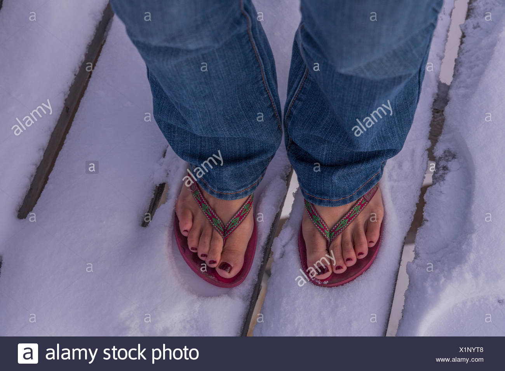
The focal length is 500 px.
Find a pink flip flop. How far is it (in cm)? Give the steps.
Pixel: (224, 233)
Edges: (195, 183), (223, 286)
Apparent size = √((223 - 195)² + (286 - 183)²) = 107 px
Actual size ≈ 12.3 cm
Distance from the camera = focal length · actual size / apparent size = 500 · 12.3 / 107 = 57.5 cm
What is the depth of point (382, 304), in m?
0.568
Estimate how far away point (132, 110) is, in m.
0.630
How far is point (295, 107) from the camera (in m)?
0.458
